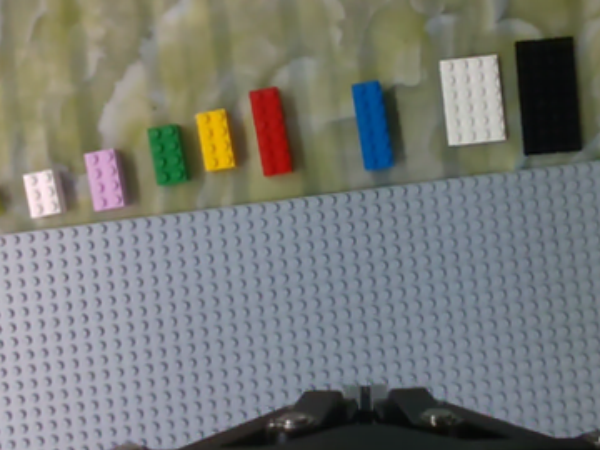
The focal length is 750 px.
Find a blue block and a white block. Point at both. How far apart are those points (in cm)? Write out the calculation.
Blue block: pixel (369, 105), depth ~ 41.1 cm
White block: pixel (472, 100), depth ~ 41.9 cm
Difference across the image ~ 5.8 cm
Depth difference = 41.9 - 41.1 = 0.8 cm
Straight-line distance = sqrt(difference across the image**2 + depth difference**2) = sqrt(5.8**2 + 0.8**2) = 5.9 cm
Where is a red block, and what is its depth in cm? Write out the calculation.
Position in the image: (265, 100)
Opposite edges: (263, 88), (278, 174)
Apparent size = sqrt((278 - 263)**2 + (174 - 88)**2) = 87 px
Real size ~ 4.7 cm
Depth = focal length * real size / apparent size = 750 * 4.7 / 87 = 40.5 cm
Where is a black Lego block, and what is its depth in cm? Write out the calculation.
Position in the image: (544, 57)
Opposite edges: (544, 40), (553, 152)
Apparent size = sqrt((553 - 544)**2 + (152 - 40)**2) = 112 px
Real size ~ 6.2 cm
Depth = focal length * real size / apparent size = 750 * 6.2 / 112 = 41.5 cm
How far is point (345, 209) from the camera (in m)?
0.417
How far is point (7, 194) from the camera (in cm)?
41.8
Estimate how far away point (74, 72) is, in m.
0.420
